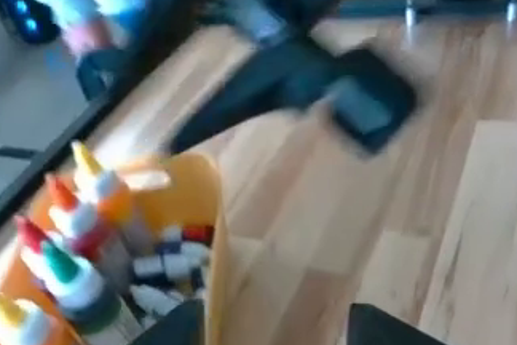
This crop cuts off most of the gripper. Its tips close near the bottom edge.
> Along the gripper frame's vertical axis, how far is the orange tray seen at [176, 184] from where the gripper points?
Down: 4.0 centimetres.
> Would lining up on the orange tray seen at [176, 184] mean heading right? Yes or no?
No.
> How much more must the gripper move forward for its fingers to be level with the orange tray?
Approx. 29.4 centimetres.
